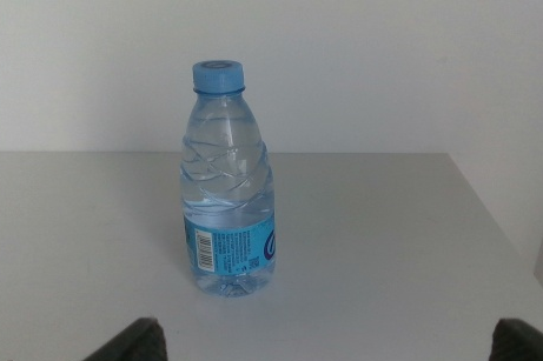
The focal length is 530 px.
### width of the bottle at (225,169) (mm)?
62 mm.

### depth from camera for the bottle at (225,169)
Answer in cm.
35.2 cm.

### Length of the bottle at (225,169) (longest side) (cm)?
16.6 cm.

